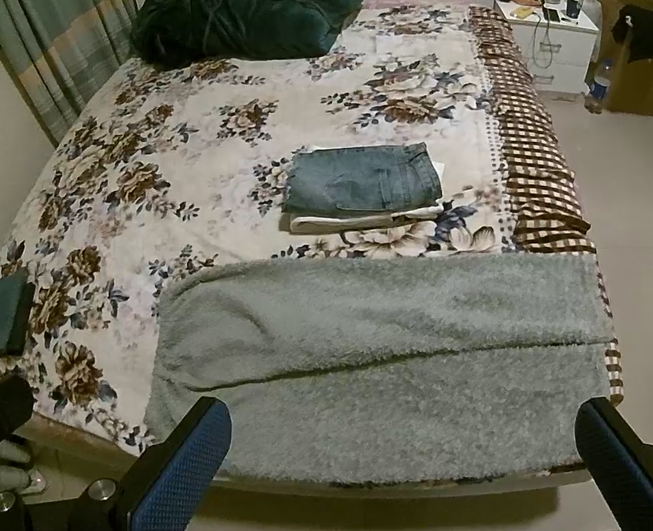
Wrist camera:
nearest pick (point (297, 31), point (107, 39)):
Point (297, 31)
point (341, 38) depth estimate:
4.6 ft
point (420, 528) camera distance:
3.0 ft
